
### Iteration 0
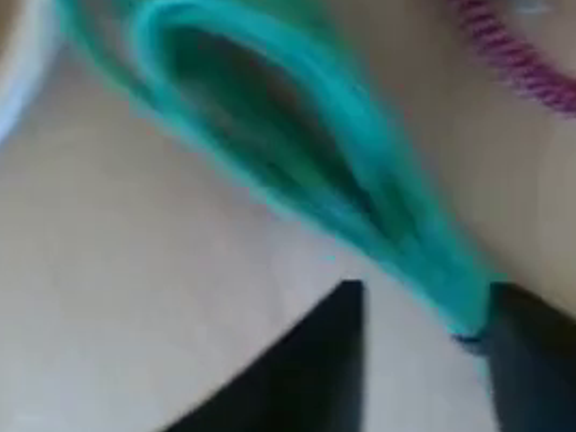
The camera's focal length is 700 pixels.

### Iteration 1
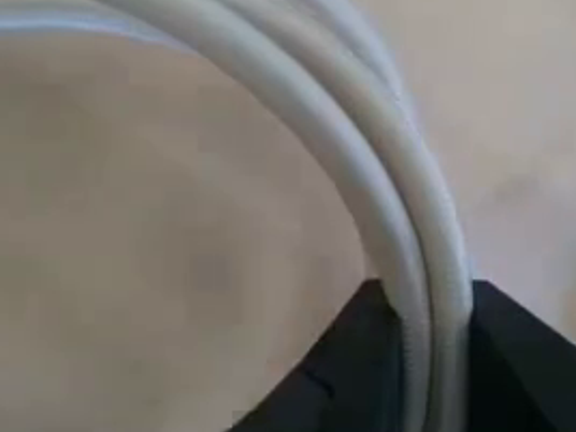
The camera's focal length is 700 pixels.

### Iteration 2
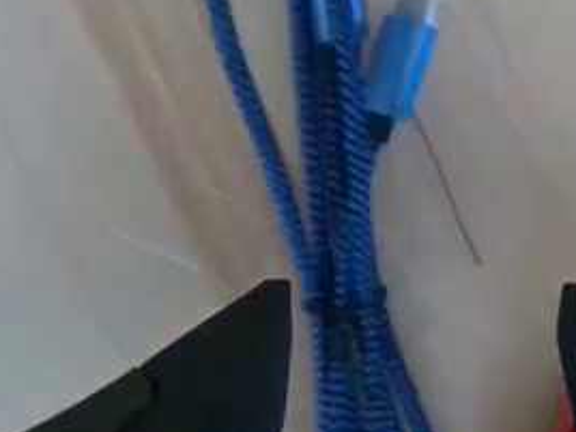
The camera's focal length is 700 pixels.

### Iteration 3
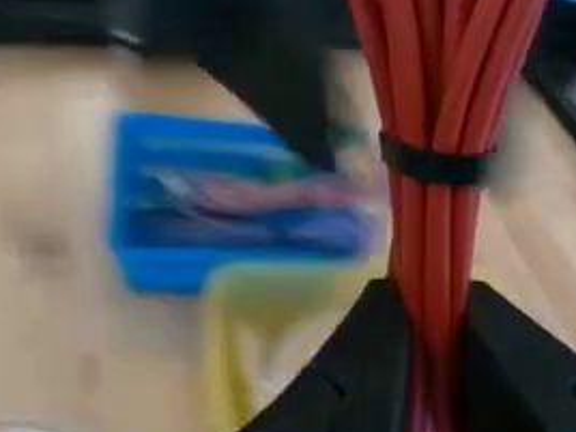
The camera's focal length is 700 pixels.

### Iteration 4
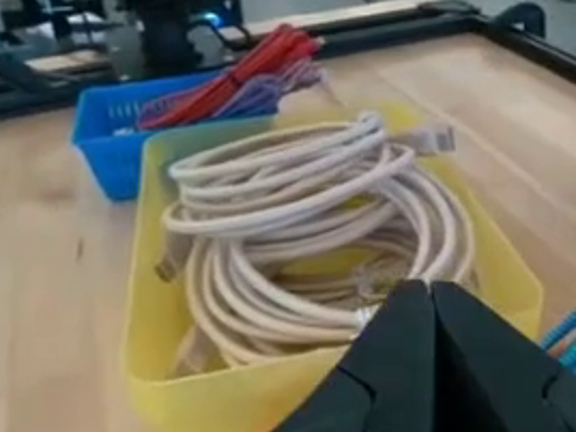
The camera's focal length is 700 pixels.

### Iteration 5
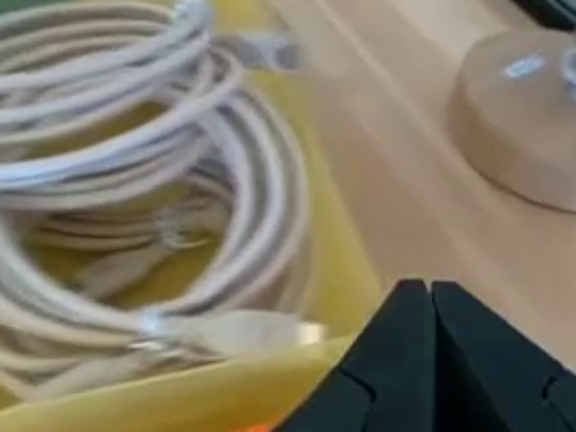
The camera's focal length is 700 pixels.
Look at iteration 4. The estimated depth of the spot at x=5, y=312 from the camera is 45.2 centimeters.
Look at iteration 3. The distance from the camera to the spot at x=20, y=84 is 54.0 centimeters.
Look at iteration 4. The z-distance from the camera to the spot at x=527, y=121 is 60.7 centimeters.
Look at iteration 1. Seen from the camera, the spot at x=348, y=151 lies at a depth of 9.7 centimeters.
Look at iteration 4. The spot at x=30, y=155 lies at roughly 65.3 centimeters from the camera.
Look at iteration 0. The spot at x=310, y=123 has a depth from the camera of 10.8 centimeters.
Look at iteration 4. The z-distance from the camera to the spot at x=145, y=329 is 34.0 centimeters.
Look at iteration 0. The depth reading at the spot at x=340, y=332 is 8.5 centimeters.
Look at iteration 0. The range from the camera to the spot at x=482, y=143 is 11.6 centimeters.
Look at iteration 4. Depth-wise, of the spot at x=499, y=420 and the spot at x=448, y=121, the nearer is the spot at x=499, y=420.
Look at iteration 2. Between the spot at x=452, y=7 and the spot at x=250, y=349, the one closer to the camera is the spot at x=250, y=349.
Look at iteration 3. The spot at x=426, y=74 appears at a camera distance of 8.6 centimeters.
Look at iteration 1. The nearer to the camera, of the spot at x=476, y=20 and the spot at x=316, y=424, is the spot at x=316, y=424.
